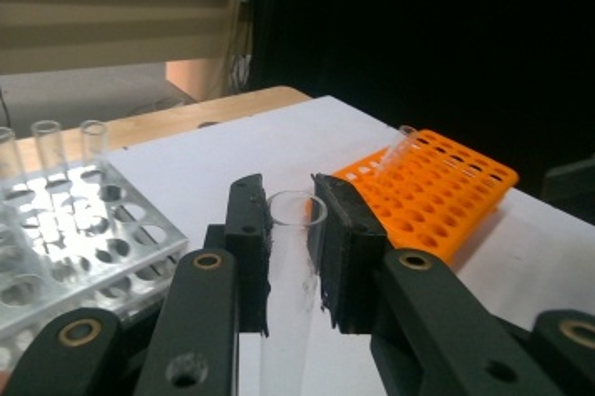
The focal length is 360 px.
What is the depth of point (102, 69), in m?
2.321
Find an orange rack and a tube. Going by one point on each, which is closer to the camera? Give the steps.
Orange rack: at (433, 186), depth: about 36.5 cm
Tube: at (298, 209), depth: about 9.7 cm
Comparison: 9.7 < 36.5
Closer to the camera: tube
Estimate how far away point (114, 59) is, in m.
1.538
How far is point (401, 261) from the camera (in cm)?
7.3
